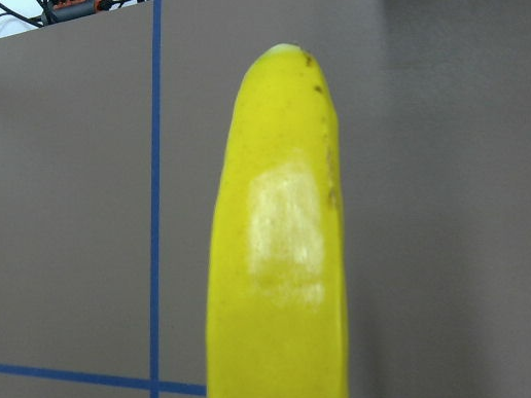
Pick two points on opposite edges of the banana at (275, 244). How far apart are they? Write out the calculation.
True size ~ 3.7 cm
Edge pixels: (211, 245), (343, 243)
Size in pixels = sqrt((343 - 211)**2 + (245 - 243)**2) = 132 px
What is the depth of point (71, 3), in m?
0.661
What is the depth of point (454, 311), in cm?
37.8
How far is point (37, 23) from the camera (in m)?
0.719
